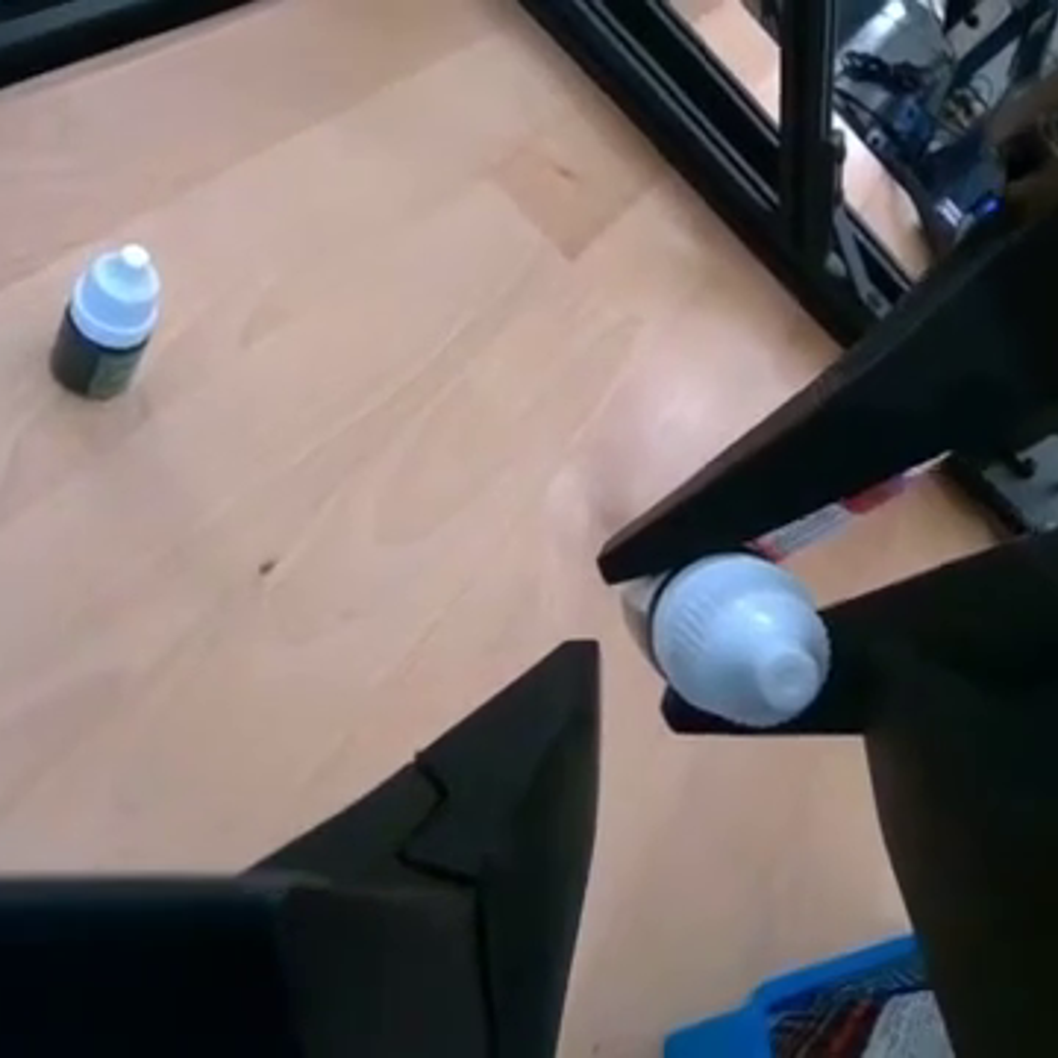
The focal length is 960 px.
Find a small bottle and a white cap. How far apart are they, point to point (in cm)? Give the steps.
Small bottle: pixel (113, 307), depth ≈ 21.8 cm
White cap: pixel (739, 636), depth ≈ 10.6 cm
Offset in the image plane ≈ 14.8 cm
Depth offset = 21.8 - 10.6 = 11.2 cm
Distance = √(offset in the image plane² + depth offset²) = √(14.8² + 11.2²) = 18.6 cm
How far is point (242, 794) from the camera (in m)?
0.219
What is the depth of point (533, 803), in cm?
7.1
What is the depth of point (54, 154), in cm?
25.6
